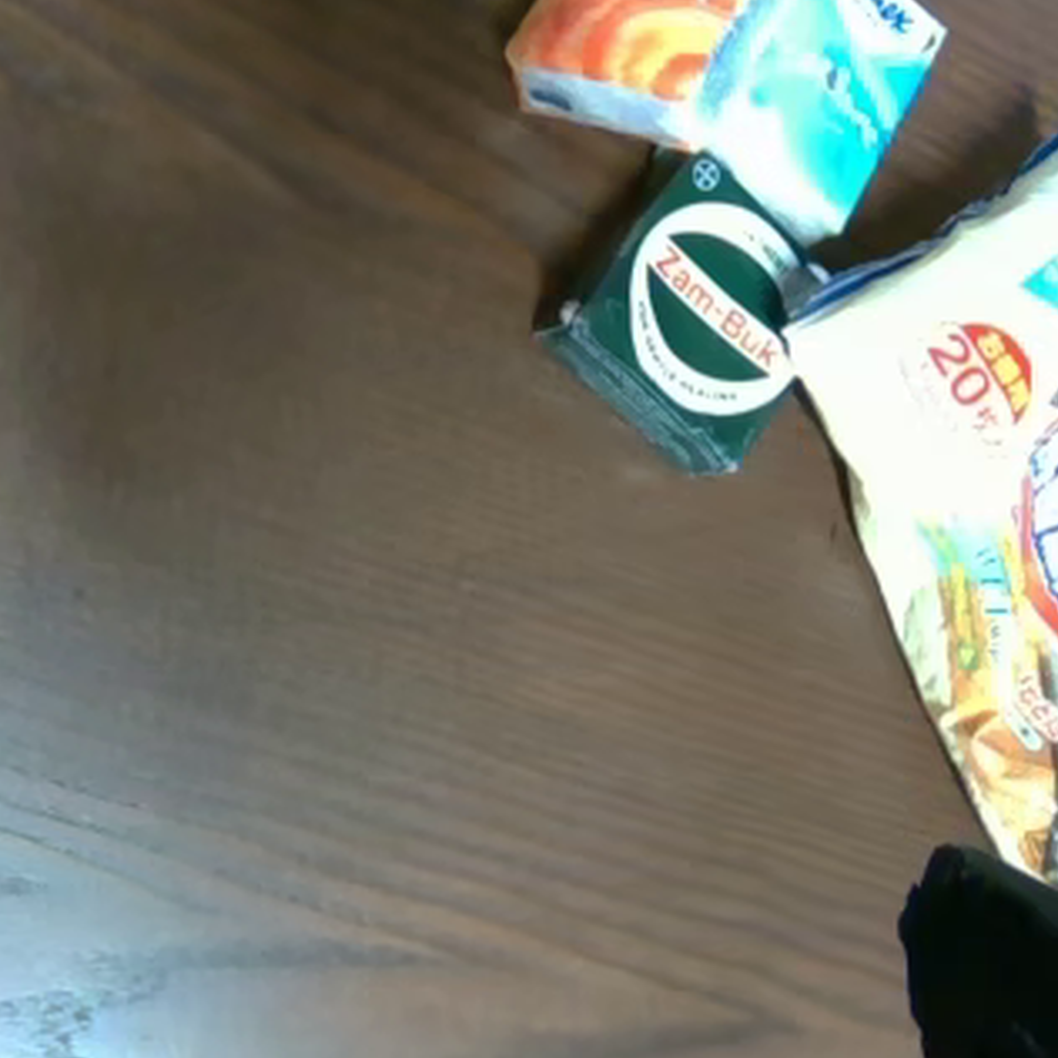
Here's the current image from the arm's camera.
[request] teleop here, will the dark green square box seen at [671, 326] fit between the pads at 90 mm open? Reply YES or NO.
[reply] YES.
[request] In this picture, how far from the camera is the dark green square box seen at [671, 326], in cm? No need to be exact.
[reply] 28 cm.
